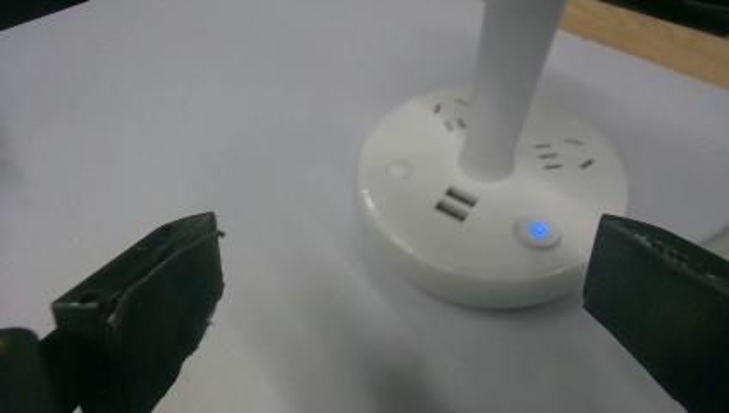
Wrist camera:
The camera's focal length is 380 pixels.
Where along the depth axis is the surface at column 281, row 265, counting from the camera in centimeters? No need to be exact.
18 cm.

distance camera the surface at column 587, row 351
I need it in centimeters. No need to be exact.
14 cm.

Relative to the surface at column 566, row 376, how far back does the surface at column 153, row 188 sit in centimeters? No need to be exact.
8 cm.

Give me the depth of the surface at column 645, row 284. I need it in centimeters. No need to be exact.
7 cm.

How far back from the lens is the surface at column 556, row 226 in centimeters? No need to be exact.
14 cm.

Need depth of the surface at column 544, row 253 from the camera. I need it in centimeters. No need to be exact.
14 cm.

